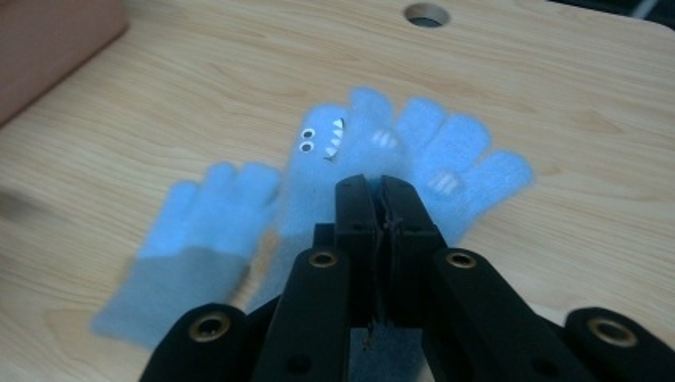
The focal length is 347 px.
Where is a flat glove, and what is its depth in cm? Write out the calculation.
Location: (198, 239)
Endpoints: (140, 344), (248, 164)
Apparent size = √((248 − 140)² + (344 − 164)²) = 210 px
Actual size ≈ 12.7 cm
Depth = focal length × actual size ÷ apparent size = 347 × 12.7 ÷ 210 = 21.0 cm
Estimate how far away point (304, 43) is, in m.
0.339
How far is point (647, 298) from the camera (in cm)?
20.6
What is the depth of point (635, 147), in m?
0.272
